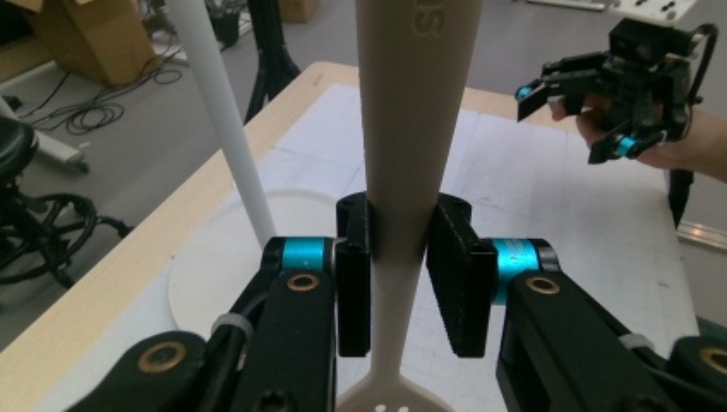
Of pixel 542,313 and pixel 690,311, the camera is closer to pixel 542,313.
The distance of pixel 55,383 from pixel 126,323 is about 2.5 inches.
In camera coordinates, pixel 126,323 has a depth of 13.5 inches.
